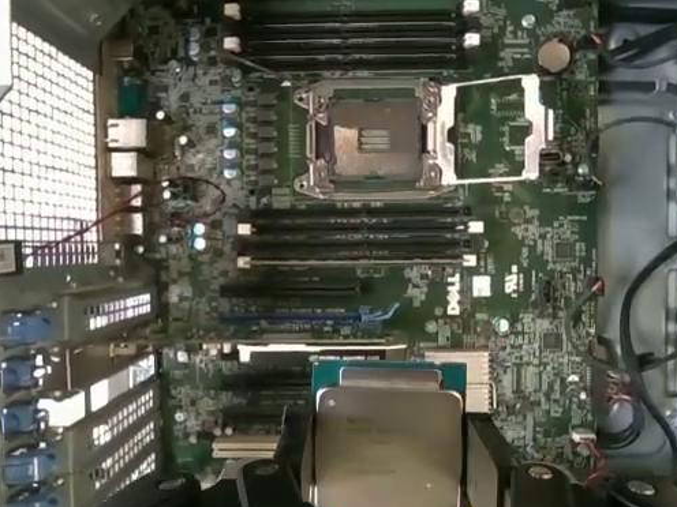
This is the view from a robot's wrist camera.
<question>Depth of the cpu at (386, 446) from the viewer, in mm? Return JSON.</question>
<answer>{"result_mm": 156}</answer>
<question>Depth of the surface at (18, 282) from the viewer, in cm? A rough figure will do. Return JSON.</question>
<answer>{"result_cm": 24}</answer>
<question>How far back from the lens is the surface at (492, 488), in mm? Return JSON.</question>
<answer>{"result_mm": 121}</answer>
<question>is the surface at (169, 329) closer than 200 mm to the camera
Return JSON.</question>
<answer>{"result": false}</answer>
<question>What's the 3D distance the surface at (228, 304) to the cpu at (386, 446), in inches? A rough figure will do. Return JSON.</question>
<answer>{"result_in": 8}</answer>
